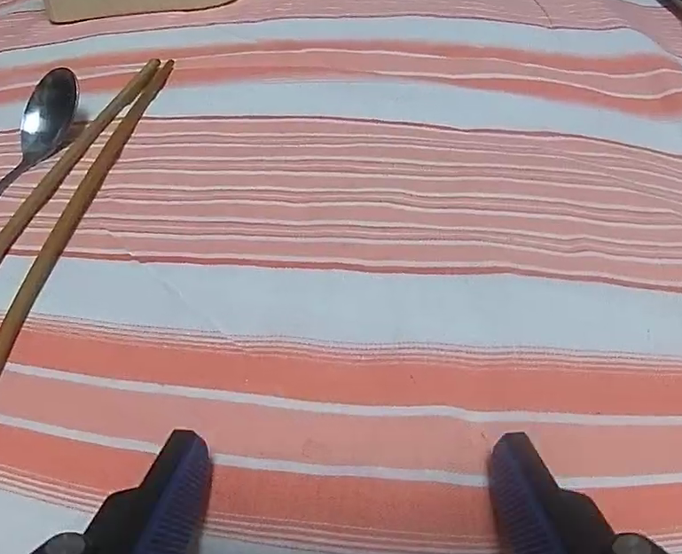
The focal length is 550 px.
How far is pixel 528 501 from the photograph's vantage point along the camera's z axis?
0.303 feet

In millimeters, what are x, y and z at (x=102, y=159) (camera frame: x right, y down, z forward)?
(-96, -48, 201)

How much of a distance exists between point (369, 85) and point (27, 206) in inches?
6.04

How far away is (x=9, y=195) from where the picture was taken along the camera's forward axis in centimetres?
19.6

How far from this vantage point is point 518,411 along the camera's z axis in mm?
130

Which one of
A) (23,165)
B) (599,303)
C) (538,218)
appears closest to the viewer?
(599,303)

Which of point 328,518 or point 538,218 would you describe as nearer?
point 328,518

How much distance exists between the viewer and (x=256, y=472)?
122 mm

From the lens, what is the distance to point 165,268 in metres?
0.166

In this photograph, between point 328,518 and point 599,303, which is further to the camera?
point 599,303

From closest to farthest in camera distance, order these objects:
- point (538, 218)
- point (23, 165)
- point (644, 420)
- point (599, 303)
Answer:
point (644, 420)
point (599, 303)
point (538, 218)
point (23, 165)

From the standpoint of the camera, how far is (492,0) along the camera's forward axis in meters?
0.305

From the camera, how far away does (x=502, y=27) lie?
0.277 meters

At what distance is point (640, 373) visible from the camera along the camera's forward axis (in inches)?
5.26

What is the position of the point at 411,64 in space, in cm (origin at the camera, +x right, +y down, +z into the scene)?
(3.4, -10.3, 24.7)

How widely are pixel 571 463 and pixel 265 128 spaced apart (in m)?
0.166

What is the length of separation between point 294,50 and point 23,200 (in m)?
0.151

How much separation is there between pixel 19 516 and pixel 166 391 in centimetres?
5.3

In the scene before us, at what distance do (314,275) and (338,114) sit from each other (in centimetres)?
8.8

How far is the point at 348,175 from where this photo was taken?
0.193m

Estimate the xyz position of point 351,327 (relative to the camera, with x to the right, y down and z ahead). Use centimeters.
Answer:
(0.3, 1.4, 14.9)

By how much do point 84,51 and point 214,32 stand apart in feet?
0.274
